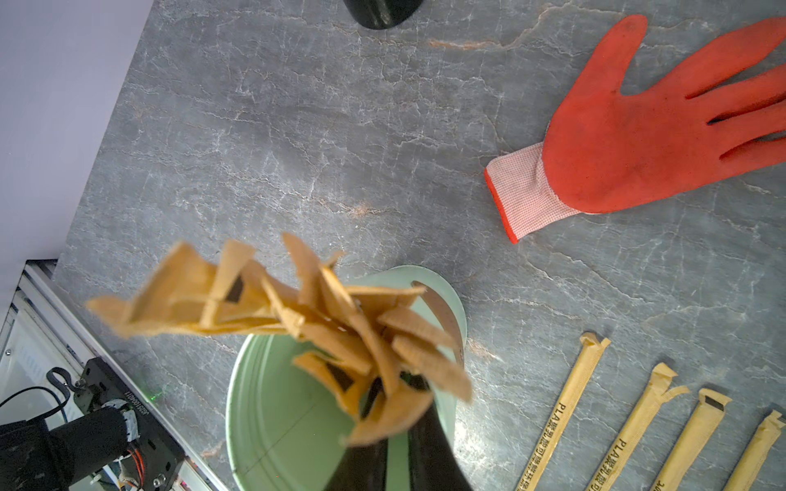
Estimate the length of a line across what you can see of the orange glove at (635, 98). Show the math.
Actual size: about 13.2 cm
Endpoints: (614, 26), (665, 197)
Size in the image = sqrt((665 - 614)^2 + (197 - 26)^2) = 178 px
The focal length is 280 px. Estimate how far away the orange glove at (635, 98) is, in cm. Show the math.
Distance from the camera = focal length * actual size / size in the image = 280 * 13.2 / 178 = 20.8 cm
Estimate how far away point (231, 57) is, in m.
0.34
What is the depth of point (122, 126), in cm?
39.2
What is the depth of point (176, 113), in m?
0.36
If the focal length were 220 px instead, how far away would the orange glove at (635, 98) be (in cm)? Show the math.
Distance from the camera = focal length * actual size / size in the image = 220 * 13.2 / 178 = 16.3 cm
